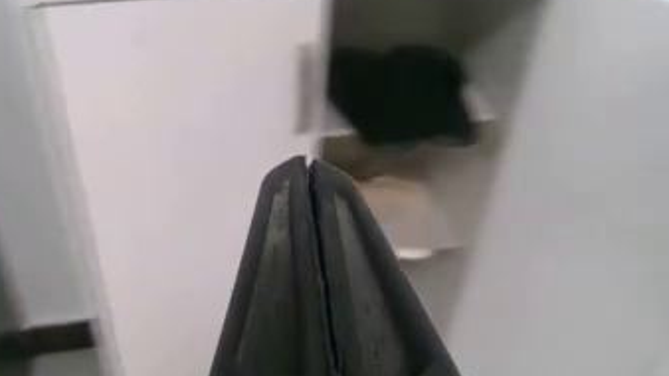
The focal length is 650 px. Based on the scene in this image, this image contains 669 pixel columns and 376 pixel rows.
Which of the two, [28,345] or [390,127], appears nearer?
[390,127]

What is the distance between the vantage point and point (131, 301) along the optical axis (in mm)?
661

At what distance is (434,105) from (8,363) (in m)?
0.656

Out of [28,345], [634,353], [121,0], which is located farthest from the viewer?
[28,345]

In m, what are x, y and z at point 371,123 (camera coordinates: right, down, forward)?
(0.032, -0.064, 0.673)

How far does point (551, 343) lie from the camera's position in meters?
0.724

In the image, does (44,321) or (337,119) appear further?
(44,321)

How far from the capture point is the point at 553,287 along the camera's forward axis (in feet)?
2.289

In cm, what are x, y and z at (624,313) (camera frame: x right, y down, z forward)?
(25.9, 11.5, 63.5)

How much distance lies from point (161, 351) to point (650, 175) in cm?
50.8

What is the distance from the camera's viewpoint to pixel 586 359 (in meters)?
0.688

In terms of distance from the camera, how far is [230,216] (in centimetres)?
62.2

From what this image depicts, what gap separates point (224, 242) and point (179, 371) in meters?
0.207

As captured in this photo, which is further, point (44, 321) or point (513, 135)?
point (44, 321)

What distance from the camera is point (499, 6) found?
0.683m

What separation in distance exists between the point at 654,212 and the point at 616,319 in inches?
4.71

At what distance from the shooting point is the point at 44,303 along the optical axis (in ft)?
3.159

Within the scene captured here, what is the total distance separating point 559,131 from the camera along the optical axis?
2.082ft

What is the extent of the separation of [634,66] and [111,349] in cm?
56.2

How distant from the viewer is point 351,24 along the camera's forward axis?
809 mm

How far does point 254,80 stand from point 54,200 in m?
0.451

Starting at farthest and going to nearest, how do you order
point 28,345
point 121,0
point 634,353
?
point 28,345 > point 634,353 > point 121,0

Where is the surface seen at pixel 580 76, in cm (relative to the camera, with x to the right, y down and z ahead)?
(20.6, -9.5, 60.0)
